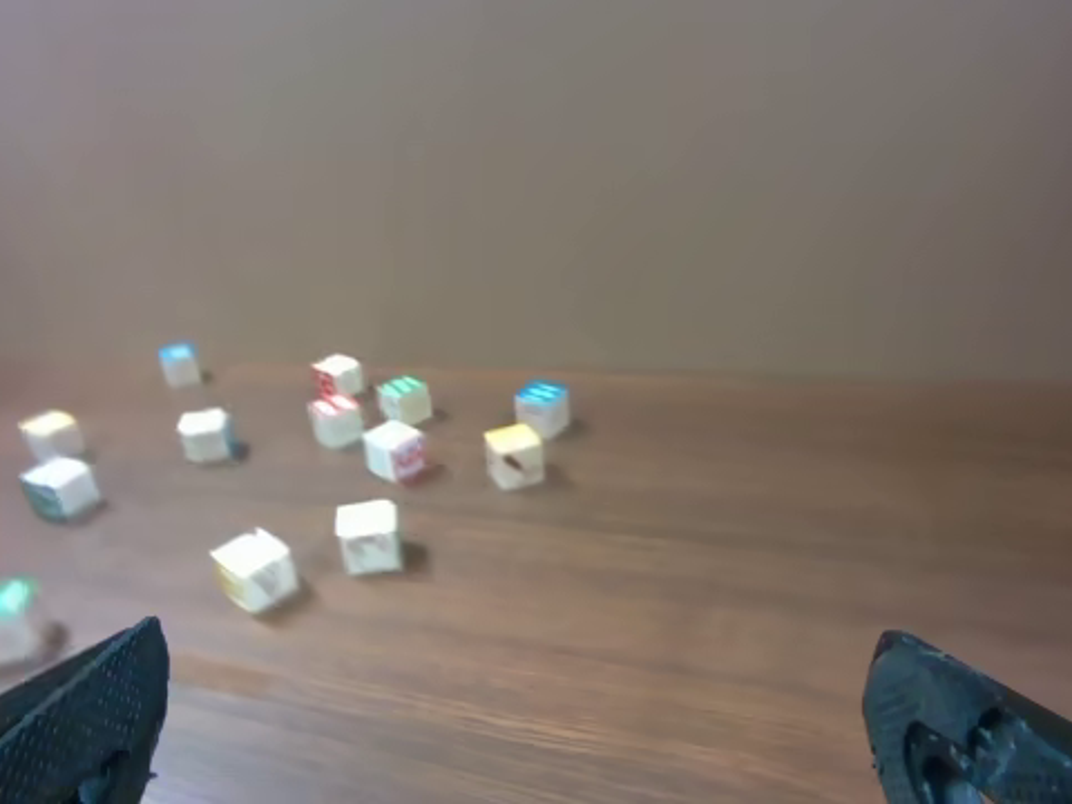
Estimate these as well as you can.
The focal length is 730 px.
camera to the green-and-white cube at <5, 626> distance pls
[centimeters] Reply in plain English.
From where the picture was taken, the green-and-white cube at <5, 626> is about 36.7 centimetres away.
Estimate the cream cube at <253, 566>'s real width, not how big it looks in the image. [centimeters] Reply in plain English.
To grasp the cream cube at <253, 566>, the gripper must open about 3.7 centimetres.
